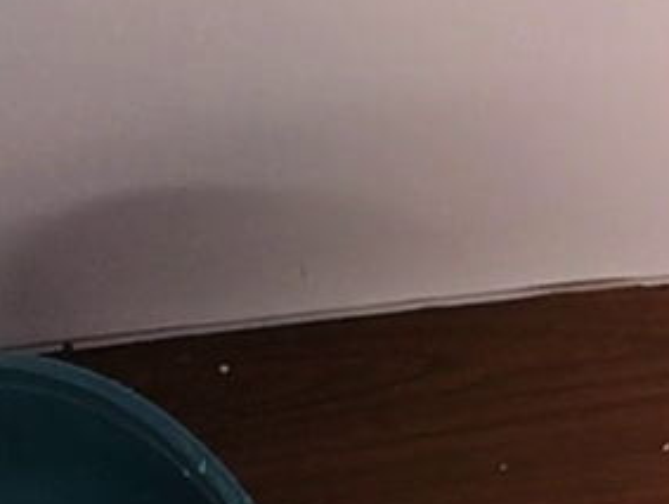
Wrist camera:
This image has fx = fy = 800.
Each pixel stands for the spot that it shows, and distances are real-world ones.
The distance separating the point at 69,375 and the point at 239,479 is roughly 285 mm.
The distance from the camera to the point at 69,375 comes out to 237 mm.
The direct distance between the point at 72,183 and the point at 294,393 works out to 204 mm.
